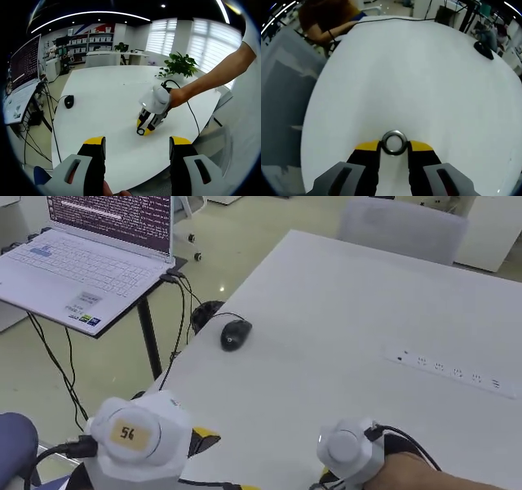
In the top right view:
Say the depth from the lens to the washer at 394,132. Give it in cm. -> About 12.6 centimetres
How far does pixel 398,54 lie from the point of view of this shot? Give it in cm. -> About 17.9 centimetres
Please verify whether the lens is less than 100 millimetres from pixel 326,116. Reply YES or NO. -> NO
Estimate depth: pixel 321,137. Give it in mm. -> About 121 millimetres
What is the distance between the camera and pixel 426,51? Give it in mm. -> About 184 millimetres
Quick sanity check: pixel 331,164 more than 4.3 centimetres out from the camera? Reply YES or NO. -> YES
